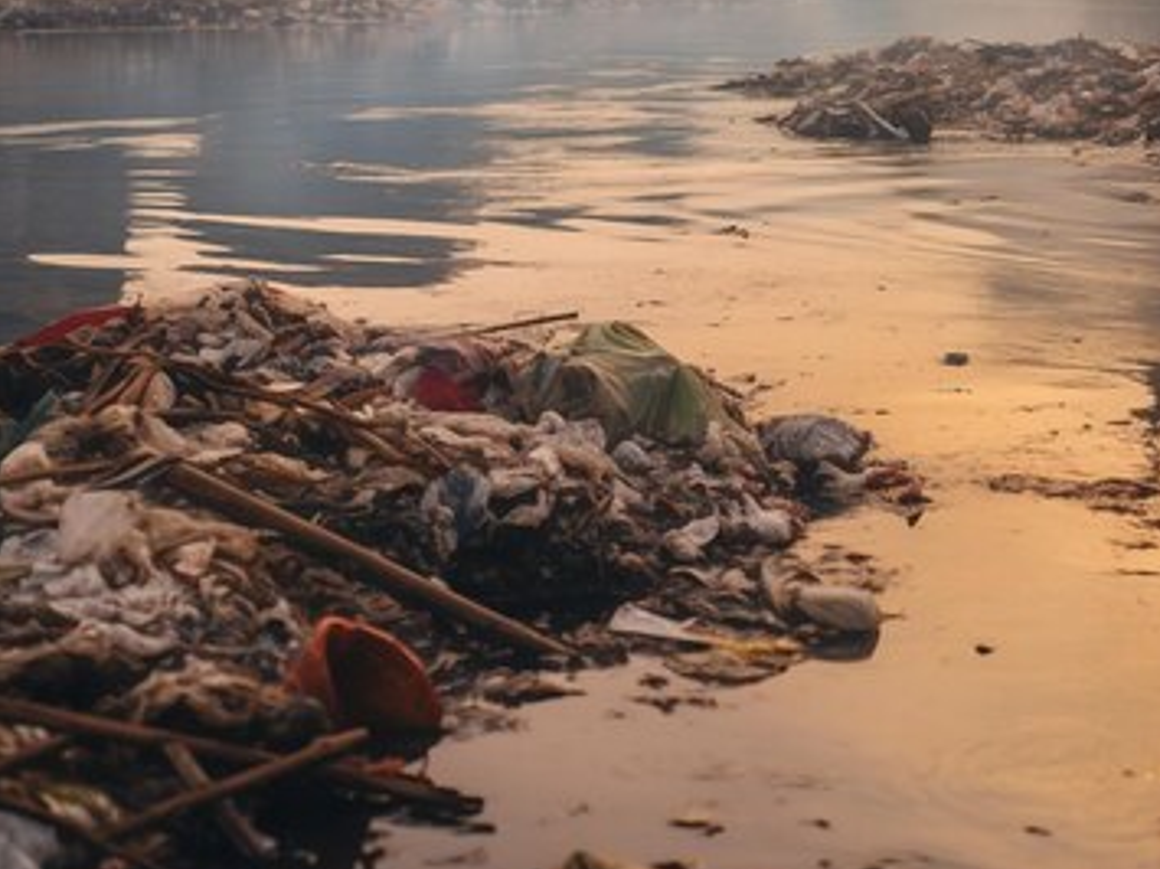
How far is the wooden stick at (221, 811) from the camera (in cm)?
439.5
